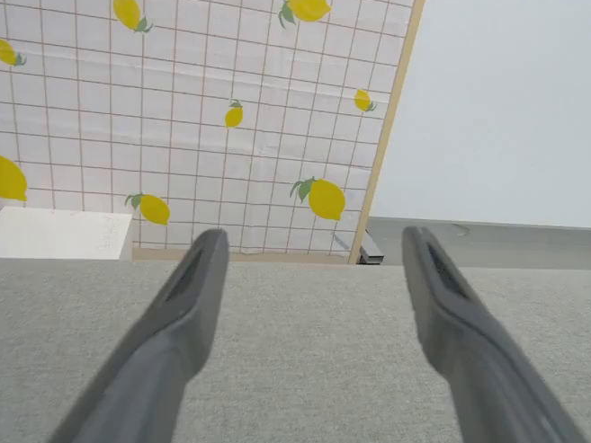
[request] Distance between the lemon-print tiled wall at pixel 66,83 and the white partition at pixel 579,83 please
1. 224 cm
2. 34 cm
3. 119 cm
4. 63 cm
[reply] 3
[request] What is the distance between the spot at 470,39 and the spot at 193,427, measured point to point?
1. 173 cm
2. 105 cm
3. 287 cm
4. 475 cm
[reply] 2
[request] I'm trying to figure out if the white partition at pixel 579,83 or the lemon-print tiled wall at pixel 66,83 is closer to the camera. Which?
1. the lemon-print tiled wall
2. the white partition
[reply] 1
